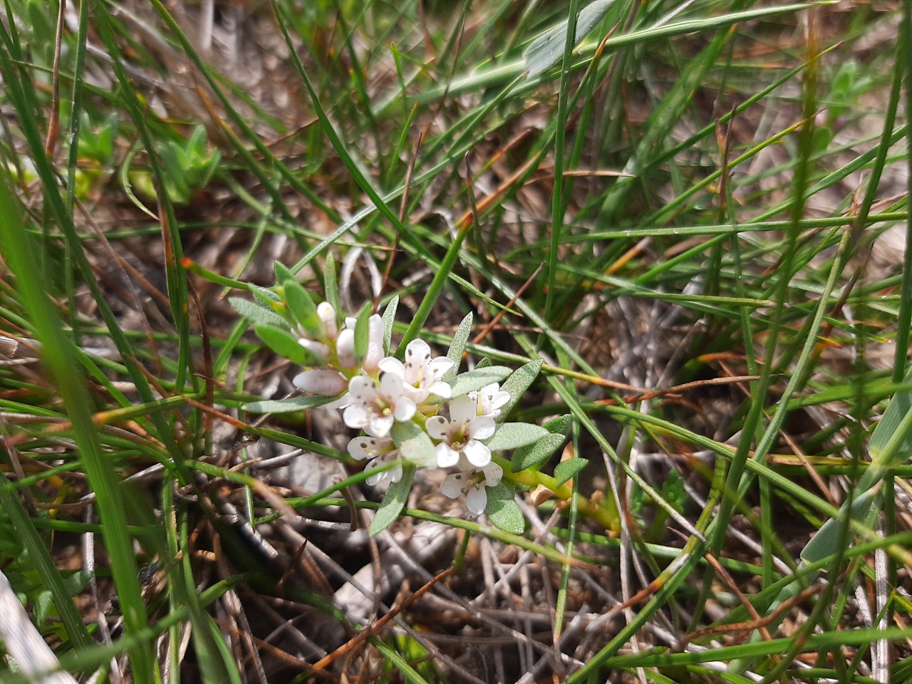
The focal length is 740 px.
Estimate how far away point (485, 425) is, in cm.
6.8
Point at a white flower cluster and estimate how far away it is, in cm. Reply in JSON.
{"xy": [405, 402], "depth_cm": 6.4}
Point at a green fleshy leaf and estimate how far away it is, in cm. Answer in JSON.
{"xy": [286, 404], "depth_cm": 6.4}
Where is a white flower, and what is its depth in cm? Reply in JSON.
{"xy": [376, 404], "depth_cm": 6.7}
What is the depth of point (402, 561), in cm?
9.1
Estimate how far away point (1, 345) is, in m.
0.083
